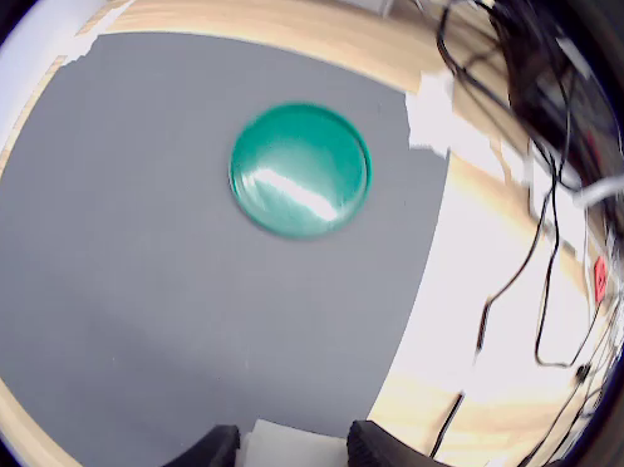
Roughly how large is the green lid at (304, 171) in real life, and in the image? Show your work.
Physical span ≈ 8.6 cm
Edges: (230, 171), (371, 171)
Span in the image = 371 - 230 = 141 px
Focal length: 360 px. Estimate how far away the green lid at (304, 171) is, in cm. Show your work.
Depth = focal length × physical span / span in the image = 360 × 8.6 / 141 = 22.0 cm
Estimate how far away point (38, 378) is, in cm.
18.1
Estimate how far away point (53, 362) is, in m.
0.186
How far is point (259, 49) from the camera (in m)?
0.234
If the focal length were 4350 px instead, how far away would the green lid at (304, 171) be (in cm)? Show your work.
Depth = focal length × physical span / span in the image = 4350 × 8.6 / 141 = 265.3 cm
